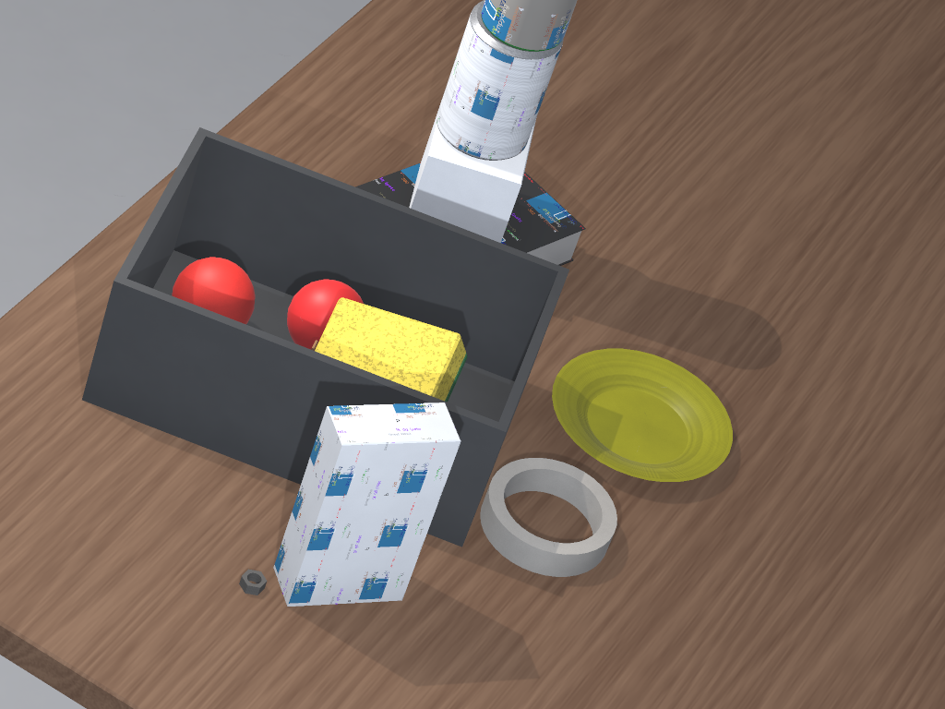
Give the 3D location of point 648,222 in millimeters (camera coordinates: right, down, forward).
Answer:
(146, -110, 2922)

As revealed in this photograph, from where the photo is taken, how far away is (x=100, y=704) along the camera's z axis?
7.872ft

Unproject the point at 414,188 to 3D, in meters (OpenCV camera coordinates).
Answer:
(-0.046, -0.132, 2.794)

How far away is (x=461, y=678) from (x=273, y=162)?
1.428 ft

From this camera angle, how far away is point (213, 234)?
271.2 centimetres

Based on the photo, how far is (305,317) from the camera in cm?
264.8

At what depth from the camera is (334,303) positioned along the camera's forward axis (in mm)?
2647

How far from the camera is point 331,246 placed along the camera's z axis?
8.827ft

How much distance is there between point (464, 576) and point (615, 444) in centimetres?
20.5

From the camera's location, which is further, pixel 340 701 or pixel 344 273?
pixel 344 273

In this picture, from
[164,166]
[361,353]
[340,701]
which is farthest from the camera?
[164,166]

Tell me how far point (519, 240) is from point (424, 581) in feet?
1.209

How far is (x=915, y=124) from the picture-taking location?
3127mm

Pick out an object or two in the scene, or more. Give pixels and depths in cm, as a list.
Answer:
- can [493, 93]: 268.6 cm

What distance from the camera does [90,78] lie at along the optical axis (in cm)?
392.8

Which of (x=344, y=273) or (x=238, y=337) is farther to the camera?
(x=344, y=273)

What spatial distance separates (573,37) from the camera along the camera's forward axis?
308.5 cm

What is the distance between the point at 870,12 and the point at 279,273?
2.540 ft
